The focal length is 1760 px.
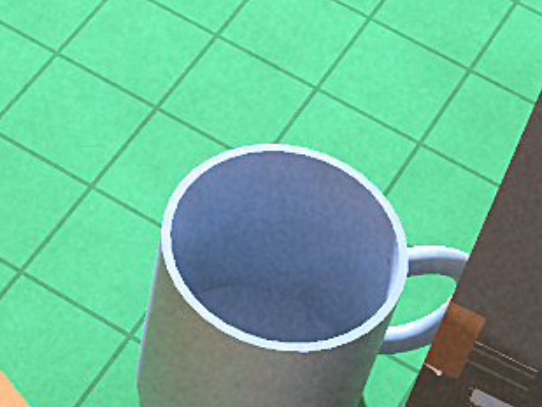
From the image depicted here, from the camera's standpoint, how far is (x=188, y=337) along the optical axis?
0.58 metres

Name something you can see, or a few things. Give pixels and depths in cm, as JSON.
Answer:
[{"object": "mug", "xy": [279, 281], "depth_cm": 67.0}]

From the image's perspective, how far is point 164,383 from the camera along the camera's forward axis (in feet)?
2.01

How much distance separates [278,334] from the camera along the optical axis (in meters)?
0.67

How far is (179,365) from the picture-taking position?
59.4cm
